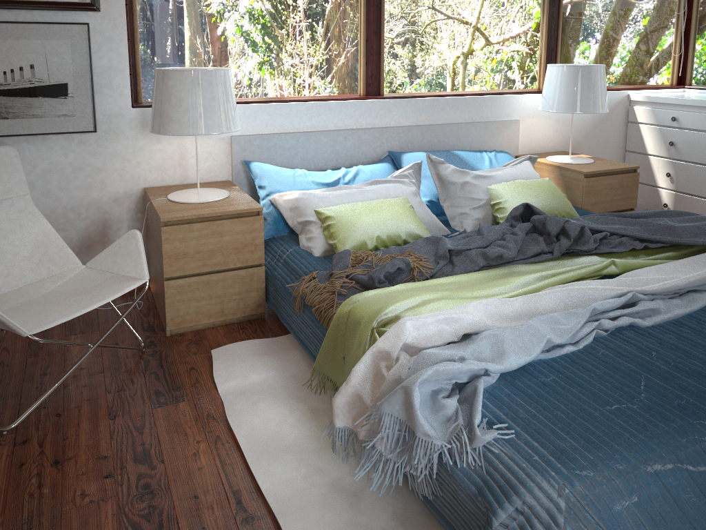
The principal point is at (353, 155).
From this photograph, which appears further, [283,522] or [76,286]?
[76,286]

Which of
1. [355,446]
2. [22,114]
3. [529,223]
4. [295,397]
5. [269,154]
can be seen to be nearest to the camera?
[355,446]

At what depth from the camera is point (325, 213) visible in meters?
2.68

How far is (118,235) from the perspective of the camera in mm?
2972

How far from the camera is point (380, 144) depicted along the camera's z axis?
3467mm

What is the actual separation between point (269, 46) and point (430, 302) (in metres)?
1.89

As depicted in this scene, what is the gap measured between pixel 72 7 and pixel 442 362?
7.35 feet

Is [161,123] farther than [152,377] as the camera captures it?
Yes

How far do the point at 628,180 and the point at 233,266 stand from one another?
2.34 m

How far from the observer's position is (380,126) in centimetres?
349

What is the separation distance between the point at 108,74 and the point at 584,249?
2246mm

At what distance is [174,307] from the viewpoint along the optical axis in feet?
8.19

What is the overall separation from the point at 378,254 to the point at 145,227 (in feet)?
4.28

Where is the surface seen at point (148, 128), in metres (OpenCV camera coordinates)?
(-1.00, -0.13, 2.95)

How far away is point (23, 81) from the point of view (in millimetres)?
2664

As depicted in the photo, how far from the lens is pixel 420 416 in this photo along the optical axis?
1.42m

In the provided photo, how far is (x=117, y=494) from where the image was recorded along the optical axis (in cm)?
162

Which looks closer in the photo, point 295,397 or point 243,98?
point 295,397

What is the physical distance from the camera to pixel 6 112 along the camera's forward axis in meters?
2.66

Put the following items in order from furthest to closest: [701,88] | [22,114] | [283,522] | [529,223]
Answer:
[701,88]
[22,114]
[529,223]
[283,522]

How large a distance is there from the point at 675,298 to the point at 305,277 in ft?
4.41

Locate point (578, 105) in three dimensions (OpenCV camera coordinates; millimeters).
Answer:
(1308, -292, 3485)

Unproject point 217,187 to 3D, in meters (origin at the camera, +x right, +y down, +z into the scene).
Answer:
(-0.67, 0.16, 2.97)
